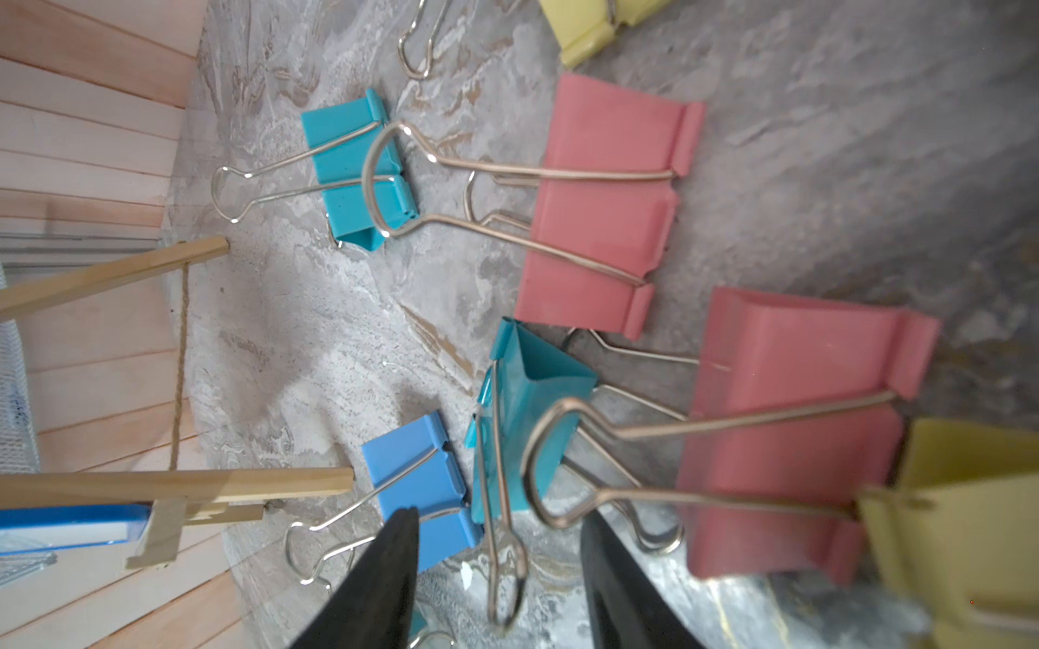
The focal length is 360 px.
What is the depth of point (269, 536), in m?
0.33
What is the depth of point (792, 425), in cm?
6.3
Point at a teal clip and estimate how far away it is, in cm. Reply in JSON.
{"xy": [330, 123], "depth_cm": 14.2}
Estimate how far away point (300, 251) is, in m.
0.21
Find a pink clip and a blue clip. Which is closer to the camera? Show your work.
Pink clip: pixel (615, 127), depth ≈ 7.8 cm
Blue clip: pixel (431, 490), depth ≈ 14.1 cm
Compare the depths: 7.8 < 14.1
Answer: pink clip
